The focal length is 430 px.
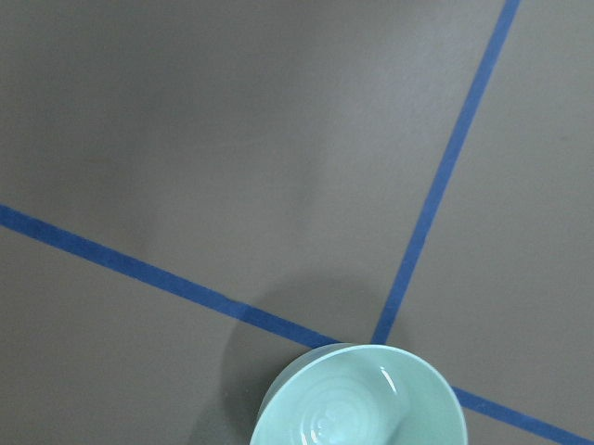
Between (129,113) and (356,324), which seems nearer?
(129,113)

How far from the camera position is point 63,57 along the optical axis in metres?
0.223

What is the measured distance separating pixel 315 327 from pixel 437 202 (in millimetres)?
108

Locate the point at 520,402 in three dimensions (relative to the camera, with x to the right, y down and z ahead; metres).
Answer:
(0.148, 0.119, 0.285)

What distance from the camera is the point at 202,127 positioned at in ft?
0.784

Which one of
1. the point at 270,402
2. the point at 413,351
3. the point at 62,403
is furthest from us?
the point at 413,351

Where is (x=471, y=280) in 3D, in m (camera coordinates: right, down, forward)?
(0.112, 0.036, 0.275)

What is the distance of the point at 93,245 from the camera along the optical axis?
0.751 feet

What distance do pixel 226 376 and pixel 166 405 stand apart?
0.036 meters

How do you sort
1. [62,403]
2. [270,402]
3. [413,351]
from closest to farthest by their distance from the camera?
[270,402] → [62,403] → [413,351]

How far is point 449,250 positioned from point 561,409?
0.459ft

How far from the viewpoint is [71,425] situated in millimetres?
229

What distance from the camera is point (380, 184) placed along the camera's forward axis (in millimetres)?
261

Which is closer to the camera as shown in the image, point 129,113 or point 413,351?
point 129,113

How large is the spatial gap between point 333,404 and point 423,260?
102 mm

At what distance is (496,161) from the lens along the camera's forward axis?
0.908ft

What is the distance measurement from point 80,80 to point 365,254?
185 millimetres

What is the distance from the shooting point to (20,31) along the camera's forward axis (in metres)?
0.219

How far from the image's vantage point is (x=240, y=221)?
9.64 inches

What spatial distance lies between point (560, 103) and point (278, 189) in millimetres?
199

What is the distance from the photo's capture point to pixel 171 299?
0.238 metres

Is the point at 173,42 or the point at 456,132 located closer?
the point at 173,42

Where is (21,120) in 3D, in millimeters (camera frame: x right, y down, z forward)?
(-141, -54, 221)
